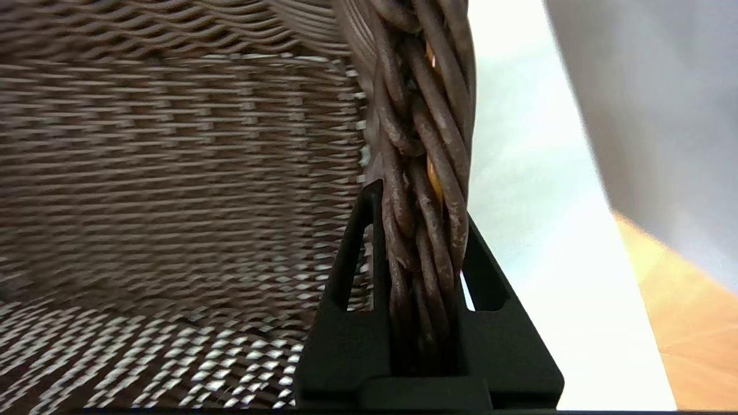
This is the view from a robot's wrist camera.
At what distance from the camera does the spot at pixel (306, 211) appear?
Options: 18 in | 9 in
9 in
What's the distance to the spot at pixel (478, 197) from the camera position?
Options: 16 in | 9 in
9 in
Determine the distance from the spot at pixel (263, 176) to the spot at pixel (478, 197).
Options: 8 in | 22 in | 13 in | 5 in
5 in
Say whether the spot at pixel (10, 200) is located less than 18 in from the camera that shot this.
Options: No | Yes
Yes
